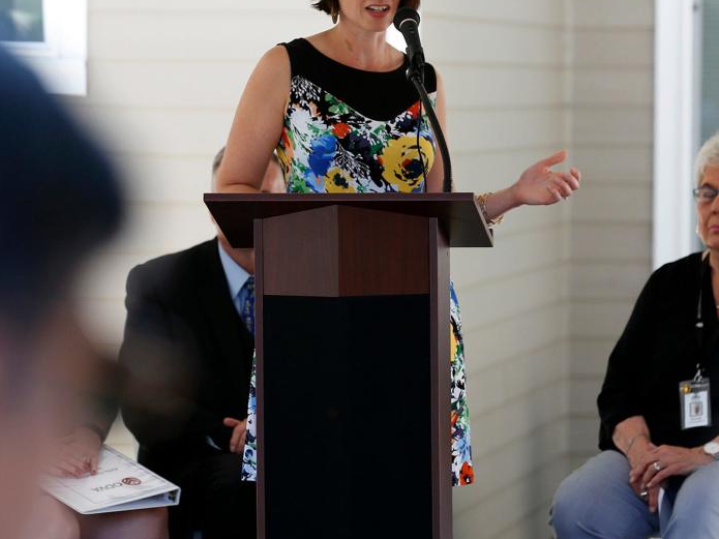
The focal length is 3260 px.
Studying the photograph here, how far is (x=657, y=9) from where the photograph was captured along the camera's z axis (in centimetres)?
1427

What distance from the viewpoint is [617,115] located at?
14.5m

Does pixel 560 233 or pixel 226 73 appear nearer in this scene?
pixel 226 73

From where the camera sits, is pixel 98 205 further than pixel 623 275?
No

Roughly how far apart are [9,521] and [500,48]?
12278 millimetres

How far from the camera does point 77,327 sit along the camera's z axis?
107 cm

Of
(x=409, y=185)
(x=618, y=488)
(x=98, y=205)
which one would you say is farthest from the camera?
(x=618, y=488)

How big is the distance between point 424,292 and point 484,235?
174mm

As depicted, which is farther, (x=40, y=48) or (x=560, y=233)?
(x=560, y=233)

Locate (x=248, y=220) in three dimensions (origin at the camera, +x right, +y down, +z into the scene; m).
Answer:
(-0.19, -0.08, 5.55)

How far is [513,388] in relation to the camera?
13.7 metres

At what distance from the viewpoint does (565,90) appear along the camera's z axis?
577 inches

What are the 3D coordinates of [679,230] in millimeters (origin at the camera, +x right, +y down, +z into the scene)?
(1414, -174, 14439)

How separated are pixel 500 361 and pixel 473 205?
8332mm

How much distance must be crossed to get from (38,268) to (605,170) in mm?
13561

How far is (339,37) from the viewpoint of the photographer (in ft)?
22.4

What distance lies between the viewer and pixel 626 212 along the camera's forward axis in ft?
47.9

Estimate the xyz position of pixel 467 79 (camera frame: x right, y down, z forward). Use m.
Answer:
(0.41, -0.73, 12.55)

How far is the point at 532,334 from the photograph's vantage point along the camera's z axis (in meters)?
14.1

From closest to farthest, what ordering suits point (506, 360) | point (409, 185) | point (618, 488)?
point (409, 185) < point (618, 488) < point (506, 360)

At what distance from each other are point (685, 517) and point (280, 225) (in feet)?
9.76

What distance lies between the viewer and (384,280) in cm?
534

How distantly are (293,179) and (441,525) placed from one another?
1.43 metres
